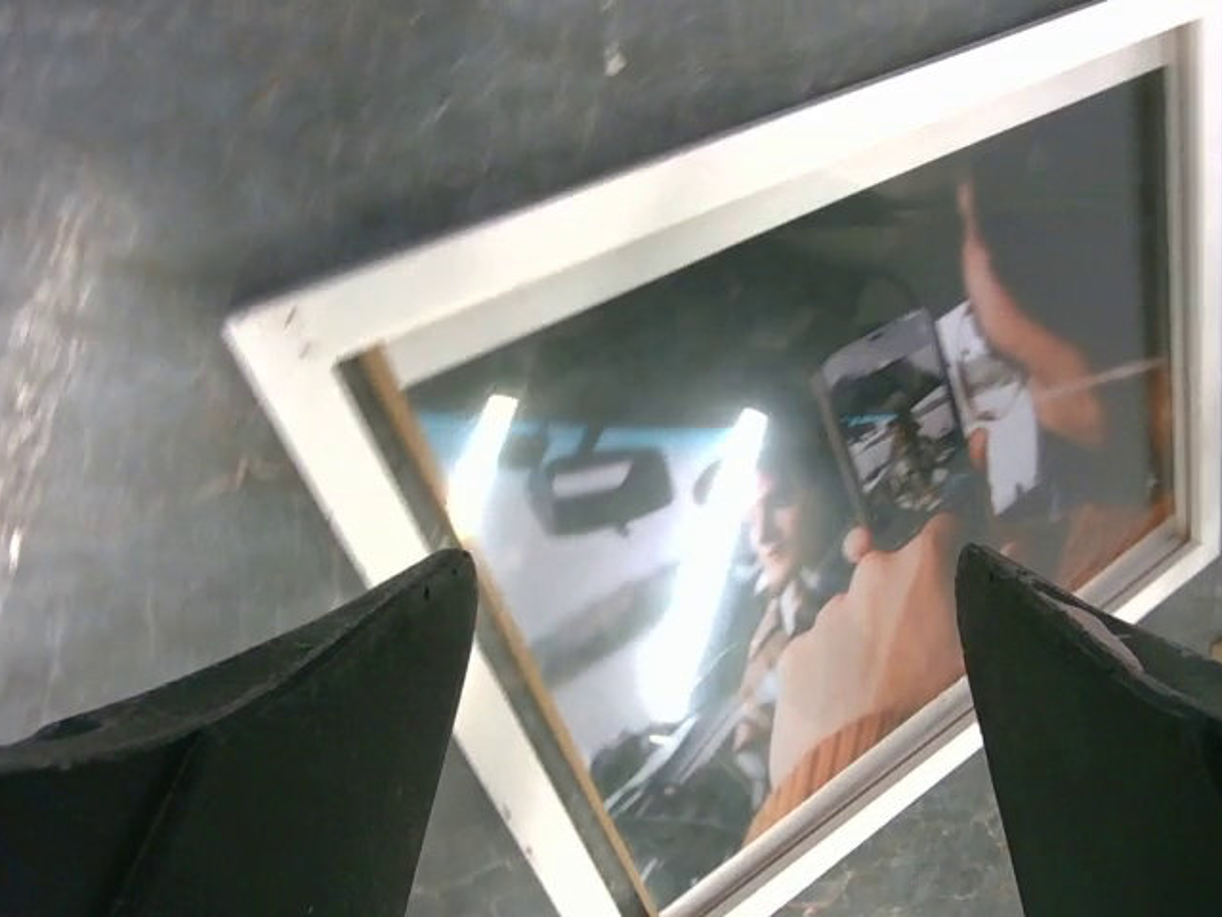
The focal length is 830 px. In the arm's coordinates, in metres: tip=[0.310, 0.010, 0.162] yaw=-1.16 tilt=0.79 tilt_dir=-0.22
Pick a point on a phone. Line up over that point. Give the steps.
Phone: pixel (881, 383)
Spot straight below the gripper: (482, 415)
Offset right in the picture ≈ 0.174 m
Offset up in the picture ≈ -0.007 m, after correcting for the viewing angle (in raw pixels, the point is above the landing spot)
Picture right, in the arm's axes = (cos(yaw), sin(yaw)) = (cos(-1.16), sin(-1.16)) = (0.399, -0.917)
Picture up, in the arm's axes = (-sin(yaw), cos(yaw)) = (0.917, 0.399)
Move = offset right × picture right + offset up × picture up = 0.174 × (0.399, -0.917) + (-0.007) × (0.917, 0.399) = (0.063, -0.162) m
New position = tip + move = (0.310, 0.010) + (0.063, -0.162) = (0.373, -0.152) m
Length of the move = √(0.063² + (-0.162)²) = 0.174 m
Lined up to begin with (within 0.02 m)? 0.174 ≥ 0.02, so no
